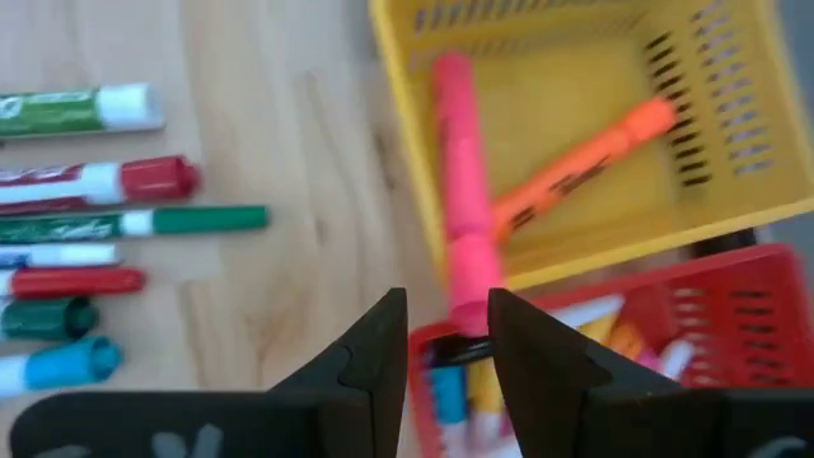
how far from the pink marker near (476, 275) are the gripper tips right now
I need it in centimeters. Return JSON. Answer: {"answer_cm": 2.7}
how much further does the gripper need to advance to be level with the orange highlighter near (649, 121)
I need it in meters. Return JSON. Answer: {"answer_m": 0.102}
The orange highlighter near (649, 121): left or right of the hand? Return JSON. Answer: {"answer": "right"}
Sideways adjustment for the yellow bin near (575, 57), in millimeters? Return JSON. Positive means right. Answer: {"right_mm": 72}
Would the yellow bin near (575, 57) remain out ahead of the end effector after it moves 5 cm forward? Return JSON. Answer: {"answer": true}
